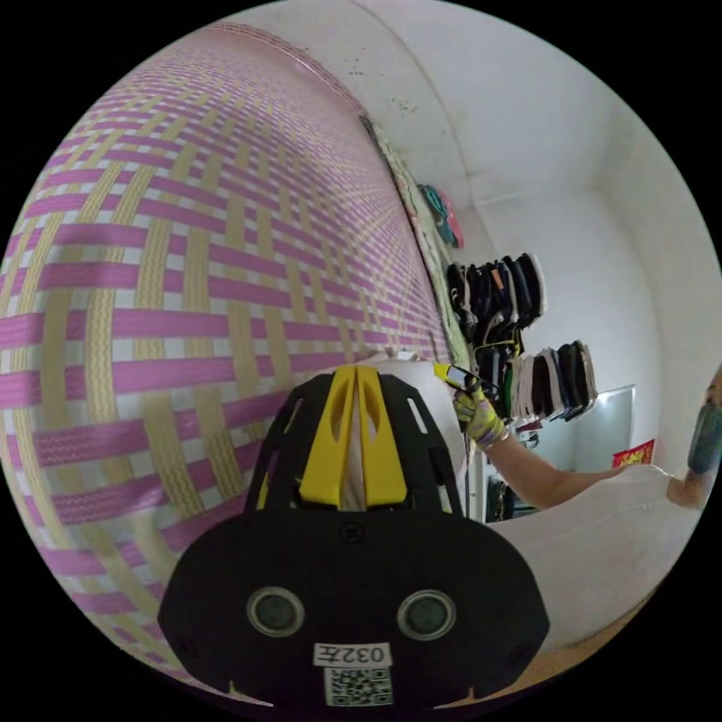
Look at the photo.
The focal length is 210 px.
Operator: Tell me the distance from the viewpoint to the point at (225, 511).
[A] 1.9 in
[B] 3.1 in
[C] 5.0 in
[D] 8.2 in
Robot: B
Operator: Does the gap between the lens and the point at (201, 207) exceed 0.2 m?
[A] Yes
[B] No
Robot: B
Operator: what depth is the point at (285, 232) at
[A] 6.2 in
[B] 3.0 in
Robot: A
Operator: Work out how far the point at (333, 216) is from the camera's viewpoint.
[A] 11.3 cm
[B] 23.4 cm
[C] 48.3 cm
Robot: B
